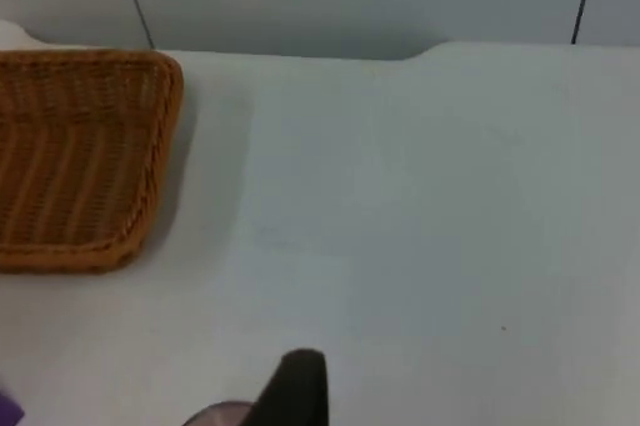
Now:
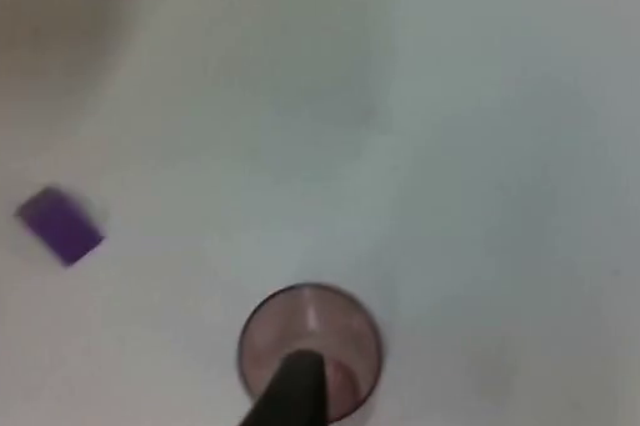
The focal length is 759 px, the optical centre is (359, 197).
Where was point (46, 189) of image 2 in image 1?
out of view
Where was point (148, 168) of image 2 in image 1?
[57, 336]
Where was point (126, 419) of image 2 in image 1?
out of view
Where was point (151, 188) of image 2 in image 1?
[63, 354]
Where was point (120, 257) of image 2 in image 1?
out of view
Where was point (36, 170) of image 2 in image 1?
out of view
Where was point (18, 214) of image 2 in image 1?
out of view
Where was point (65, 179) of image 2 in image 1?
out of view
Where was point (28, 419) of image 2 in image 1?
out of view
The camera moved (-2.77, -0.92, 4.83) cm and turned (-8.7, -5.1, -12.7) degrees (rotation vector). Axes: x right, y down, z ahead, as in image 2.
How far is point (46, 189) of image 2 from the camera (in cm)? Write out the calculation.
Match in image 1: out of view, so can't triangulate
Depth by eye ≈ 49.7 cm
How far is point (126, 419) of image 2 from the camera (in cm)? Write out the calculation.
Match in image 1: out of view, so can't triangulate
Depth by eye ≈ 42.8 cm
